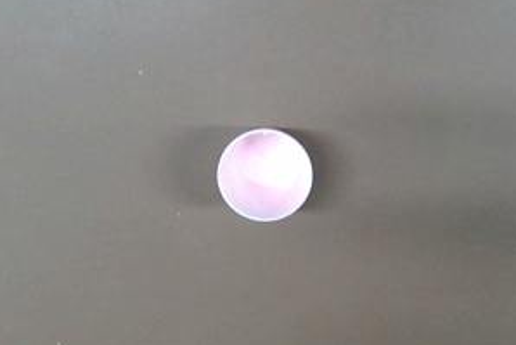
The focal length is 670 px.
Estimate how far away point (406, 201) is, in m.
0.633
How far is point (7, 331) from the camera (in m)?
0.671
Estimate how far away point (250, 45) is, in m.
0.611
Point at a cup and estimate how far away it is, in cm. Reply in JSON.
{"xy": [265, 175], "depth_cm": 62.8}
